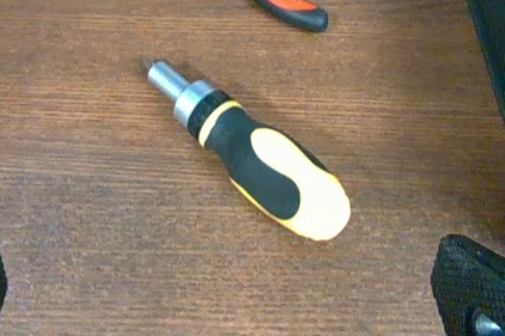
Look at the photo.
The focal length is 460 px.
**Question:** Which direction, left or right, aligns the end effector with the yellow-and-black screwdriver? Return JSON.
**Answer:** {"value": "right"}

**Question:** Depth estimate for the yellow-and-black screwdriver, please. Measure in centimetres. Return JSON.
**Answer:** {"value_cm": 17.8}

